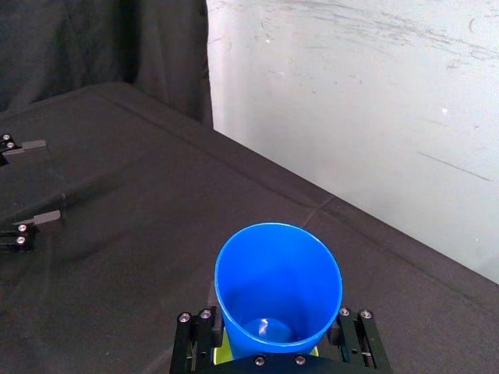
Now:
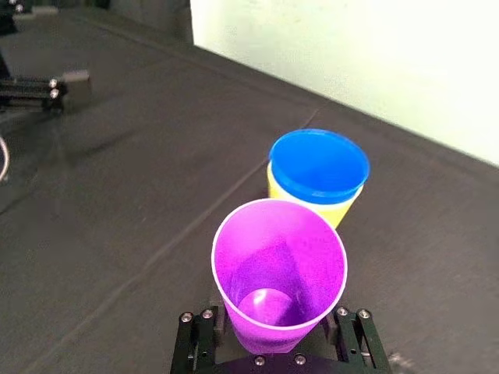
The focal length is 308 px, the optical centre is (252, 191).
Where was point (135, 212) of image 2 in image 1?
[104, 341]
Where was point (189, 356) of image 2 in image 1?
on the gripper
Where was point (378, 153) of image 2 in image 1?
[380, 272]
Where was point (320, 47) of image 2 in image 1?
[336, 120]
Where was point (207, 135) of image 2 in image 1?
[196, 242]
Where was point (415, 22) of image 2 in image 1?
[435, 105]
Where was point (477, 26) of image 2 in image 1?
out of view
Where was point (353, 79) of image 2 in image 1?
[371, 153]
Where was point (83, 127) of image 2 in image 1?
[78, 226]
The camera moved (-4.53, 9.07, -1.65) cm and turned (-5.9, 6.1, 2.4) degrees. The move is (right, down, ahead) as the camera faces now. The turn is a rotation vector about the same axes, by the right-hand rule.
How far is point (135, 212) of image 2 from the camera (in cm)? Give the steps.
Match in image 1: (104, 341)
Lens distortion: small
Corrected for the turn = (104, 341) rotated by (5.9, -6.1, -2.4) degrees = (75, 317)
Disparity in y = 317 - 212 = 105 px
Pixels from centre = 317 - 191 = 126 px
Depth = (focal length * move down - pixels from centre * move ahead) / disparity = (308 * 9.07 - 126 * (-1.65)) / 105 = (2793.56 - (-207.9)) / 105 = 3001.46 / 105 = 28.6 cm
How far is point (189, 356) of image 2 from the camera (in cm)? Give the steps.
Match in image 1: it moves with the camera, so can't triangulate
Depth: about 13.6 cm
